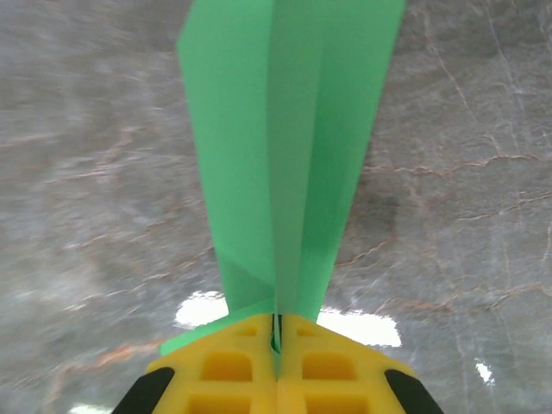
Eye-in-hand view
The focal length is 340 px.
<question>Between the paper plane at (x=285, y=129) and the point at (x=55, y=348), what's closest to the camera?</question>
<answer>The paper plane at (x=285, y=129).</answer>
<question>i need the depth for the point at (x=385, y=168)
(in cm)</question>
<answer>About 12.9 centimeters from the camera.</answer>
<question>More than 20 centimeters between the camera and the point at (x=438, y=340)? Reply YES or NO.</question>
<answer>NO</answer>
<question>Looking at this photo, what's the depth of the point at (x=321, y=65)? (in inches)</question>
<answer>Around 5.0 inches.</answer>
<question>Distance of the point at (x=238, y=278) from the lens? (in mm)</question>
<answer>About 145 millimeters.</answer>
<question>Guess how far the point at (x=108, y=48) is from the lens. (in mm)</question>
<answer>About 137 millimeters from the camera.</answer>
